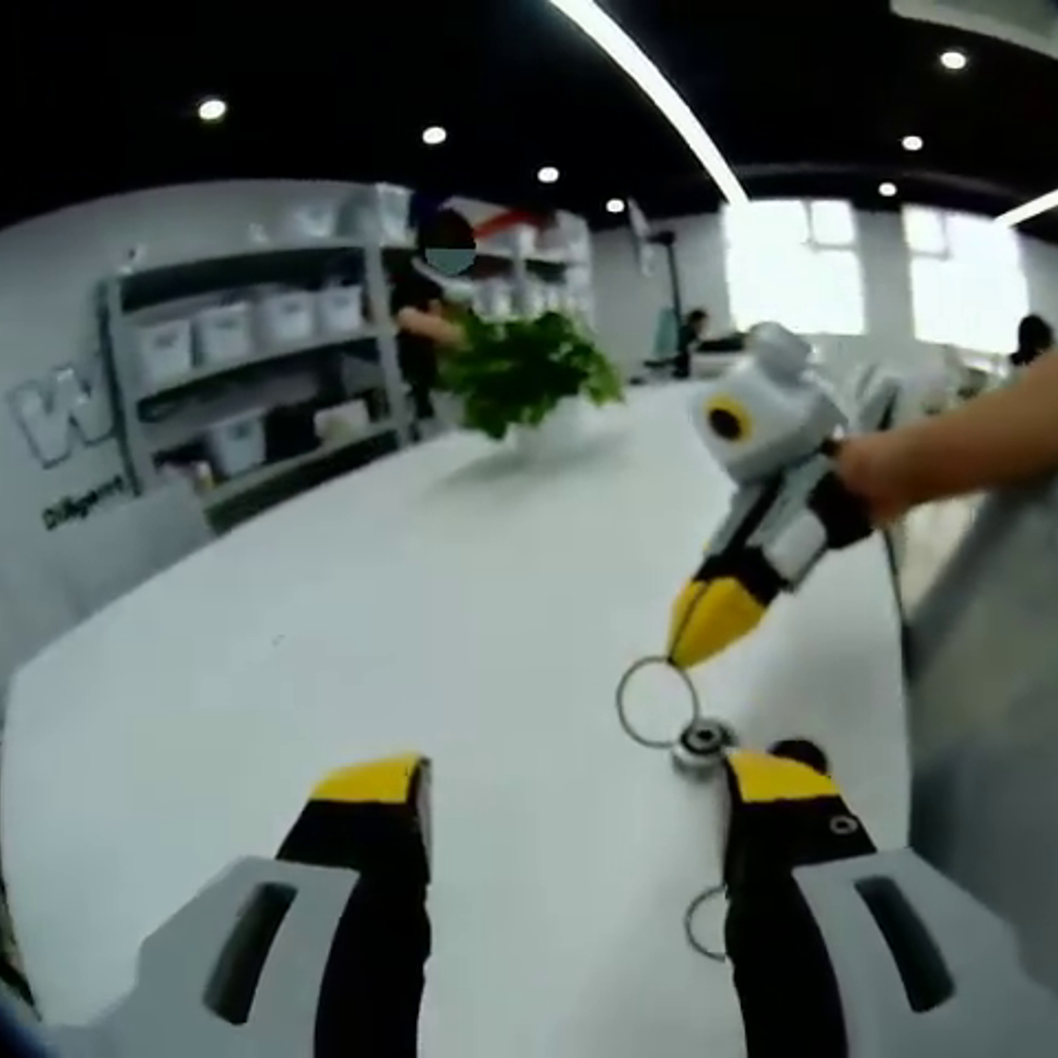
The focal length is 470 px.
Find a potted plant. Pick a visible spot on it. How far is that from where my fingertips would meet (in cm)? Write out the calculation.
Where the fingertips would meet: at (576, 763), depth ≈ 11.6 cm
Potted plant: at (521, 375), depth ≈ 81.9 cm
Forward = object depth - fingertip depth = 81.9 - 11.6 = 70.3 cm
Right of the fingertips ≈ -8.0 cm
Down from the fingertips ≈ -36.5 cm
Total distance = √(forward² + right² + down²) = √(70.3² + (-8.0)² + (-36.5)²) = 79.6 cm
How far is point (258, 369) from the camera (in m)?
2.112
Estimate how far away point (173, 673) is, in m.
0.404
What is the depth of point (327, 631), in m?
0.464
